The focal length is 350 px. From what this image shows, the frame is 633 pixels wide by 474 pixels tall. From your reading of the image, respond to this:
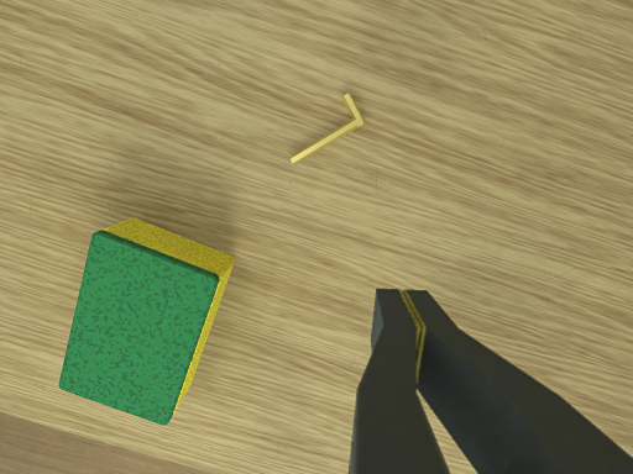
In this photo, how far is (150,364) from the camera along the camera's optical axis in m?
0.198

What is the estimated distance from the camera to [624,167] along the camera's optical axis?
192 millimetres

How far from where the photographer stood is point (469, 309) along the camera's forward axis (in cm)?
21.9

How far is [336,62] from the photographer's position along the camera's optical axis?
0.184 m

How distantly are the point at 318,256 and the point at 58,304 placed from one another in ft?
0.576

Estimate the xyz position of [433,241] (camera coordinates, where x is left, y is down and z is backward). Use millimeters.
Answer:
(-69, 3, -208)

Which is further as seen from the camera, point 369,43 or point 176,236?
point 176,236

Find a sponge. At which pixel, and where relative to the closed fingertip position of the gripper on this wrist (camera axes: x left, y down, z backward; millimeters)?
(142,319), offset (125, 14, -56)

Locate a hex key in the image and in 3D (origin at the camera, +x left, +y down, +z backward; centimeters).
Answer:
(334, 133), at (-1.0, -5.6, -19.0)

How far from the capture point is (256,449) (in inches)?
10.14

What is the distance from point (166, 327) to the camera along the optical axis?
0.191 m

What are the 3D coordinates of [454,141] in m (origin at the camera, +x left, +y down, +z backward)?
(-0.076, -0.052, -0.192)

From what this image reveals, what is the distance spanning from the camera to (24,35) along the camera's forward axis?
18.8 cm

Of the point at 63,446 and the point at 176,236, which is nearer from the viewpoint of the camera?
the point at 176,236

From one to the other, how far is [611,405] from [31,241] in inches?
15.38

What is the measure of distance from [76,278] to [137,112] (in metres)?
0.115

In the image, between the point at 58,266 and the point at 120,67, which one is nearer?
the point at 120,67

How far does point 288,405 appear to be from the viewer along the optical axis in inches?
9.66

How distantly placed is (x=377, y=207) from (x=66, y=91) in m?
0.186
